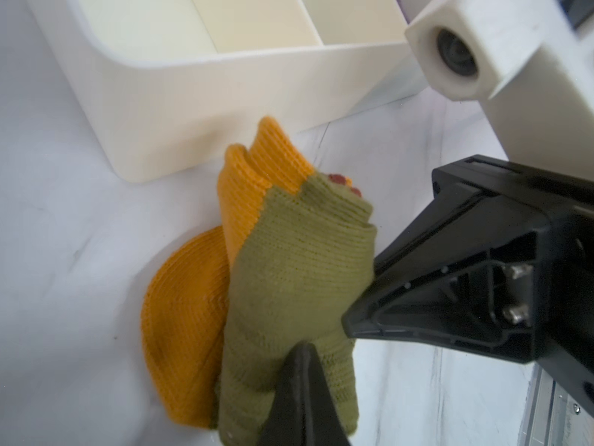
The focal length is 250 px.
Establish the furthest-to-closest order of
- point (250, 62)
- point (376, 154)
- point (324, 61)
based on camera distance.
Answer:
point (376, 154), point (324, 61), point (250, 62)

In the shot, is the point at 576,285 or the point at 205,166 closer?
the point at 576,285

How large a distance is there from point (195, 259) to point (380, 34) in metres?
0.150

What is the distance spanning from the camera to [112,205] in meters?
0.103

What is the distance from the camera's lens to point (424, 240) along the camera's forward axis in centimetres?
10.8

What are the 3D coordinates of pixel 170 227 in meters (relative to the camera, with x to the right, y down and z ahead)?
(-0.056, 0.002, 0.113)

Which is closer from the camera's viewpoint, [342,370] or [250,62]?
[250,62]

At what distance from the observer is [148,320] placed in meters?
0.098

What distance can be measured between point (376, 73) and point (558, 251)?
111 mm

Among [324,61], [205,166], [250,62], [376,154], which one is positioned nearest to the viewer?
[250,62]

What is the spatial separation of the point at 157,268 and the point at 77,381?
4.1 cm

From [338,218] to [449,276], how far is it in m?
0.051

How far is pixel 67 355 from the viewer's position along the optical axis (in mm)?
88

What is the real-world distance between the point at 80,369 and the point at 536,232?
0.524ft

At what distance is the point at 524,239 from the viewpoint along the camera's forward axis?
8.5cm

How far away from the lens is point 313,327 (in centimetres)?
8.9

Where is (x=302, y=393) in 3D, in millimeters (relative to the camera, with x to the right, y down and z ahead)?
(2, 44, 71)

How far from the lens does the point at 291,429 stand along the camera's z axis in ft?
0.199

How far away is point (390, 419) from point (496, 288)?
0.336 feet

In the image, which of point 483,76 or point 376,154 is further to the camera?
point 376,154

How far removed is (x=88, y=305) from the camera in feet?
0.307

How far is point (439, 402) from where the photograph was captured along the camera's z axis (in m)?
0.176

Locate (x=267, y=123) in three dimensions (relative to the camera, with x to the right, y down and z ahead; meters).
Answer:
(-0.009, -0.029, 0.077)
